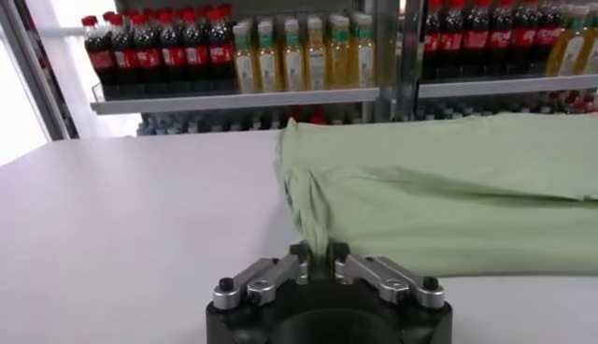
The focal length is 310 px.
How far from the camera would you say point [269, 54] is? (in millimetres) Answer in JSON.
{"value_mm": 799}
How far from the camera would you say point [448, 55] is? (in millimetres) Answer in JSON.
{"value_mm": 828}
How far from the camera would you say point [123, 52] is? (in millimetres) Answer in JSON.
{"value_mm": 797}
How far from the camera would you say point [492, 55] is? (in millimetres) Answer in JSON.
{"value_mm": 840}
